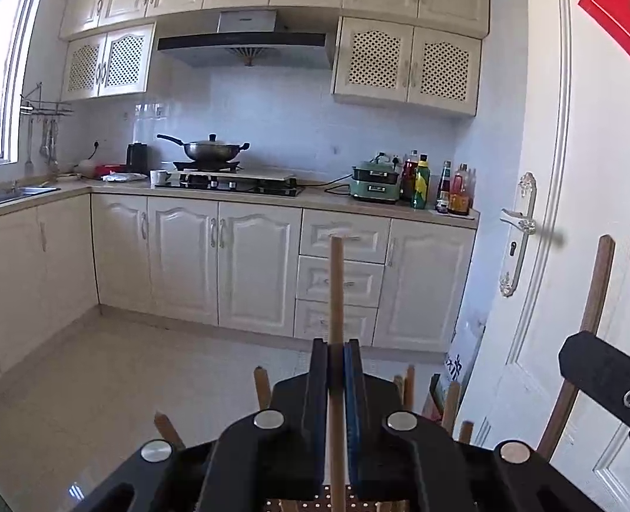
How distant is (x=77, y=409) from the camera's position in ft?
3.769

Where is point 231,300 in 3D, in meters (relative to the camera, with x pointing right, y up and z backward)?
(-0.421, -0.220, -1.800)

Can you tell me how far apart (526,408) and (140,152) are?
231.3 cm

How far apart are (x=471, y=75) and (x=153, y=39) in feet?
5.820

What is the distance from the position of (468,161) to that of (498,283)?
124.1 cm

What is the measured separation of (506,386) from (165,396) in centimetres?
128.4

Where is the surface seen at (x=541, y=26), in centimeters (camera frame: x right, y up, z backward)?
(43.6, 45.6, -50.6)

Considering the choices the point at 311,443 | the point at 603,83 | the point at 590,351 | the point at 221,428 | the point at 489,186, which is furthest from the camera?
the point at 489,186

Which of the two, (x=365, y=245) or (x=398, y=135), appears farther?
(x=398, y=135)

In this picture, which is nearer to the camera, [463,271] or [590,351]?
[590,351]

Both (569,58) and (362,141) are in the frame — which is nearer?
(569,58)

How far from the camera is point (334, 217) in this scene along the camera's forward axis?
1.630 m

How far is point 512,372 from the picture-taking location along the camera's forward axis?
0.612m

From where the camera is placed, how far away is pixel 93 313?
182.6 cm

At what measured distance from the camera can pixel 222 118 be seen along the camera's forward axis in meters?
2.048

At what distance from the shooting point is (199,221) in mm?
1692

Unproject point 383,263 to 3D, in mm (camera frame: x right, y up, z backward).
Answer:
(315, -32, -1664)

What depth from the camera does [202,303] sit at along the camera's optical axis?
1.826 m

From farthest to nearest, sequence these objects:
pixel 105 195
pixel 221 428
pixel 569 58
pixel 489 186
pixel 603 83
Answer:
pixel 105 195 → pixel 489 186 → pixel 221 428 → pixel 569 58 → pixel 603 83

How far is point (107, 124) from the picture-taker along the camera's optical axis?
2118mm

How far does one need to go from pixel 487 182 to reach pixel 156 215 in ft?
5.186

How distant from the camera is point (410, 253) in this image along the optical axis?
1.638 meters

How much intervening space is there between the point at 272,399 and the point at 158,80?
2288mm
